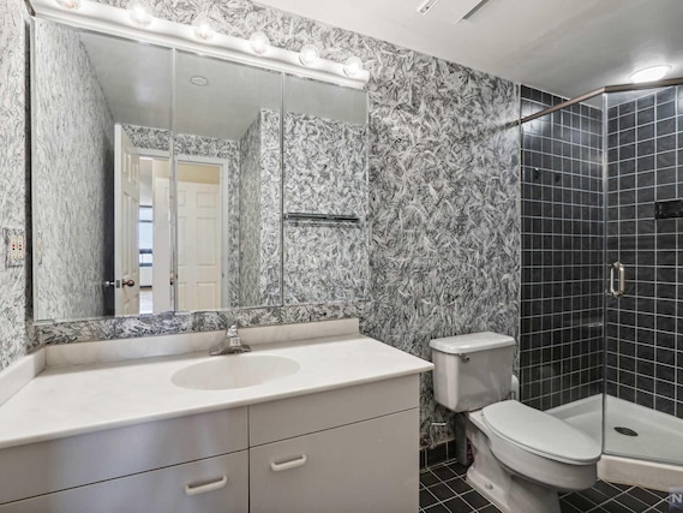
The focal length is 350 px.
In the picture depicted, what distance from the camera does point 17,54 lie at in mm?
1073

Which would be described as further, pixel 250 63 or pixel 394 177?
pixel 394 177

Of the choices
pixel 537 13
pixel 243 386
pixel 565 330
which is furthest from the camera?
pixel 565 330

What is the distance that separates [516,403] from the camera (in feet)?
5.89

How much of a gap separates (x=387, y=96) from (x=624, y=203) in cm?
192

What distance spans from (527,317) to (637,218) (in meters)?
1.07

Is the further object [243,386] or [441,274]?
[441,274]

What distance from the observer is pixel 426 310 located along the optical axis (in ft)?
6.23

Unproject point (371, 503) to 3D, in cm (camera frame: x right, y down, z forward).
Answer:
(10, 79, 114)

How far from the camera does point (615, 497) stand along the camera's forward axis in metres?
1.68

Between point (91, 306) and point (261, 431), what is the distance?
78cm

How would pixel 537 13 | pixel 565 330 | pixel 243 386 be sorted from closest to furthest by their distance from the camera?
pixel 243 386, pixel 537 13, pixel 565 330

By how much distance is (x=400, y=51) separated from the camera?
1810mm

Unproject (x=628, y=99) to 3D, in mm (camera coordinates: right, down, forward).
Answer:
(1881, -1032, 2332)

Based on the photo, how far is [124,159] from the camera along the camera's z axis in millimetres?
1288

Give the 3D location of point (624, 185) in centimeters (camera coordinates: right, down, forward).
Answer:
(197, -49, 247)

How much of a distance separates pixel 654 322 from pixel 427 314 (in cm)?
169

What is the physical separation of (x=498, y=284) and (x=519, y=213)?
1.55ft

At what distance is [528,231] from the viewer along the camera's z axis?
2239mm

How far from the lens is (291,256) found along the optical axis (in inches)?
61.8

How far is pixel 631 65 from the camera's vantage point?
2005 millimetres

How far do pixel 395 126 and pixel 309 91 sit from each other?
0.48m

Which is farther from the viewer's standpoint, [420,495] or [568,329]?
[568,329]
